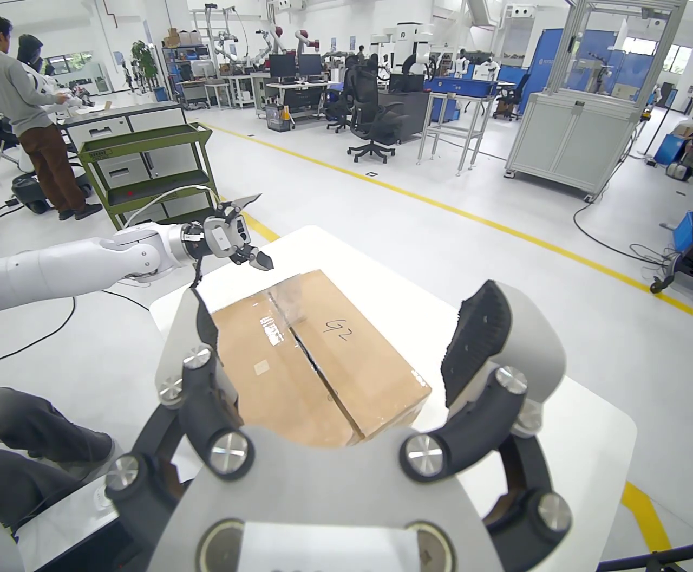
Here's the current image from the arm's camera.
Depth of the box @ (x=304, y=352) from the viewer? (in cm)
41.3 cm.

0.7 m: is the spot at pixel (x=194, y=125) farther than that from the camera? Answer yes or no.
Yes.

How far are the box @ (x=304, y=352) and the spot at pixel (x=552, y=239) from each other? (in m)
2.478 m.

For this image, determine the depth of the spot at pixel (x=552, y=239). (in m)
2.003 m.

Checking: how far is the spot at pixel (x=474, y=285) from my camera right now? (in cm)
162.2 cm.

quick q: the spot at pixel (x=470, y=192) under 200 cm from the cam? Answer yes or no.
No.

